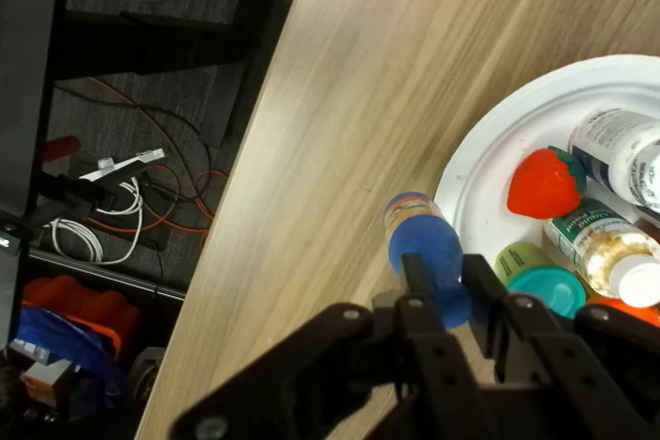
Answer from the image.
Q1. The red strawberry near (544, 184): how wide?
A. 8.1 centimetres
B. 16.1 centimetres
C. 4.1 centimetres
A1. C

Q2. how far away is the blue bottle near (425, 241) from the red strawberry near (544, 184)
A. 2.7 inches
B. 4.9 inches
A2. B

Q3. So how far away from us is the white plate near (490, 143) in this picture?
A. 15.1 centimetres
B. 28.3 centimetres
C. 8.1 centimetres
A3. B

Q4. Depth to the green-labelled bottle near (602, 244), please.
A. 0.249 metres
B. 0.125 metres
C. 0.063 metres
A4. A

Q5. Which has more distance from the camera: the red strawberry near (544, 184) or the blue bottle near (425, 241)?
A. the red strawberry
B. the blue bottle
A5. A

